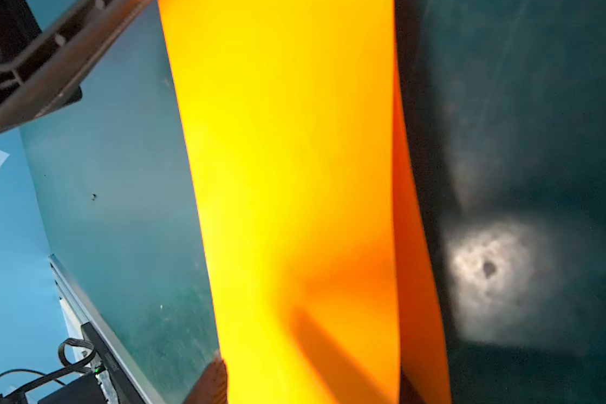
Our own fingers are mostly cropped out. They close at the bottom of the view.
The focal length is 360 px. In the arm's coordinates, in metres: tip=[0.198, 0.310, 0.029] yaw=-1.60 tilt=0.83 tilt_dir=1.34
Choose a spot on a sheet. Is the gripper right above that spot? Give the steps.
Sheet: at (281, 125)
Where the gripper would land: (330, 350)
Offset right in the image ≈ -0.020 m
Offset up in the image ≈ 0.057 m
Image right, in the arm's axes = (cos(yaw), sin(yaw)) = (cos(-1.60), sin(-1.60)) = (-0.029, -1.000)
Image up, in the arm's axes = (-sin(yaw), cos(yaw)) = (1.000, -0.029)
Move = offset right × image right + offset up × image up = -0.020 × (-0.029, -1.000) + 0.057 × (1.000, -0.029) = (0.058, 0.018) m
Target = tip + move = (0.198, 0.310) + (0.058, 0.018) = (0.256, 0.328) m
Length of the move = √(0.058² + 0.018²) = 0.061 m
Lined up (within 0.02 m)? 0.061 ≥ 0.02, so no
